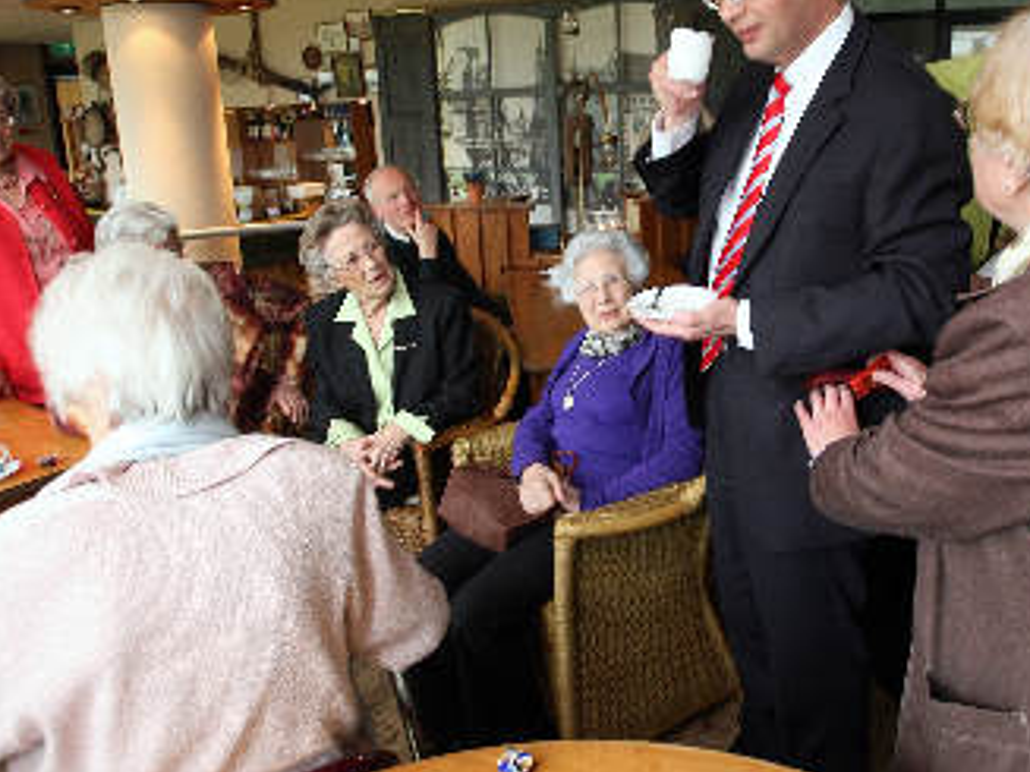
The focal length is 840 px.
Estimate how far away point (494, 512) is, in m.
2.127
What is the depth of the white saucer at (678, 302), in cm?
142.8
